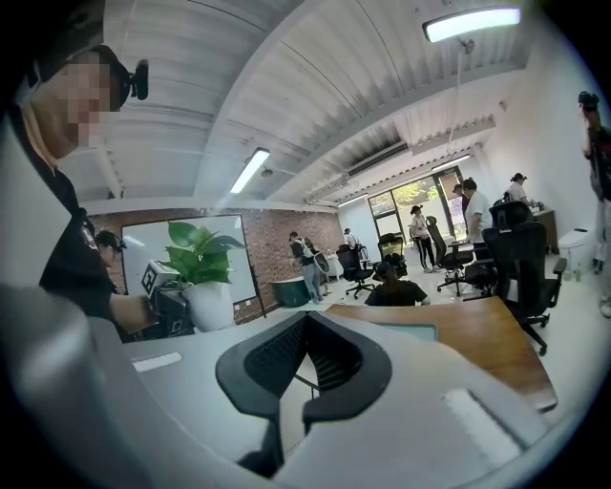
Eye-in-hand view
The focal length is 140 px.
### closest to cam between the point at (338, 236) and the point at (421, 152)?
That's the point at (421, 152).

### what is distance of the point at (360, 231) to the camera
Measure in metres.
It's about 5.34 m away.

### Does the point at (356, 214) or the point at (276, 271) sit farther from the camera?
the point at (356, 214)

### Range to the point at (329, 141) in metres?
I'd estimate 2.13 m.

